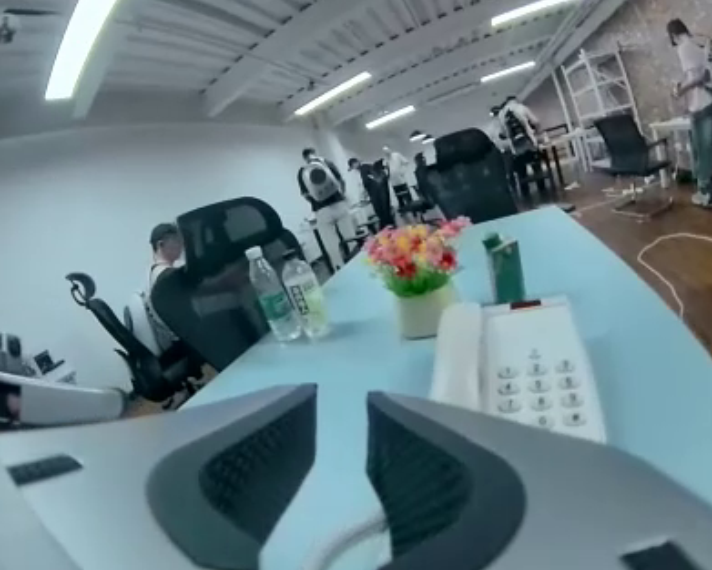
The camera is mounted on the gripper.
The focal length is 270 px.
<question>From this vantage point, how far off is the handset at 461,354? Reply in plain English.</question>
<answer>Along the camera's viewing axis, the handset at 461,354 is 12.1in out.</answer>
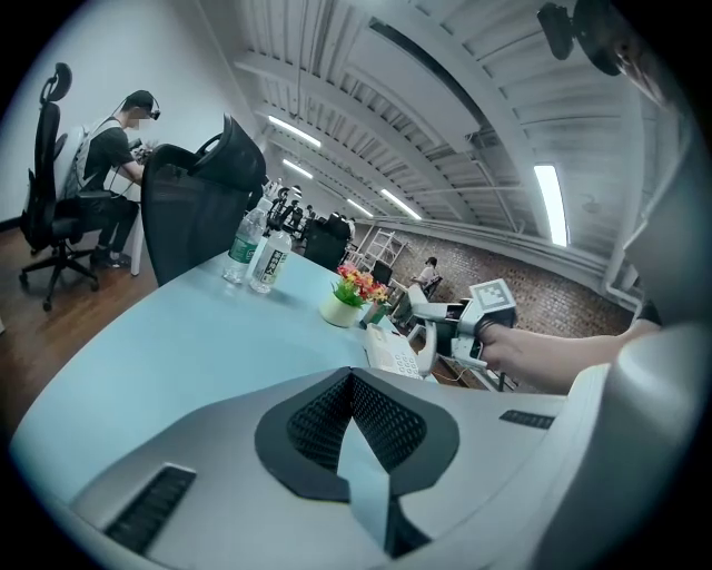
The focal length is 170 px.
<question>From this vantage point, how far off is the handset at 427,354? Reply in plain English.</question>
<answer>Along the camera's viewing axis, the handset at 427,354 is 11.4in out.</answer>
